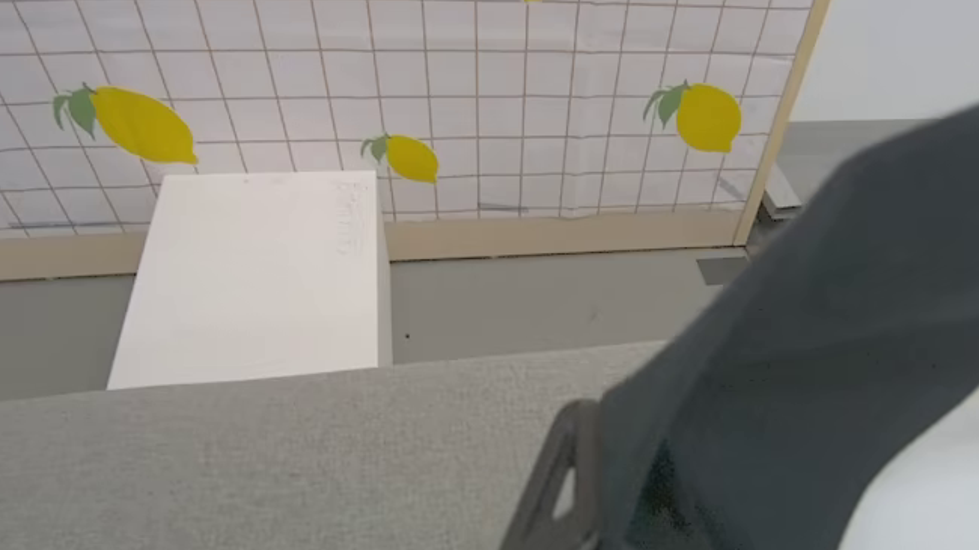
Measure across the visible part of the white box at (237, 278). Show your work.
True size: about 22.8 cm
Opposite edges: (134, 282), (390, 274)
Size in pixels = sqrt((390 - 134)^2 + (282 - 274)^2) = 256 px
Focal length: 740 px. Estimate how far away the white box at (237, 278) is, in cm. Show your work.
Depth = focal length * true size / size in pixels = 740 * 22.8 / 256 = 65.9 cm
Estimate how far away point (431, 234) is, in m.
0.866
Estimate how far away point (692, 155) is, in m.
0.851
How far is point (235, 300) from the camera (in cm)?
65.7
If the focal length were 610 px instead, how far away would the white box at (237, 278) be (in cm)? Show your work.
Depth = focal length * true size / size in pixels = 610 * 22.8 / 256 = 54.3 cm
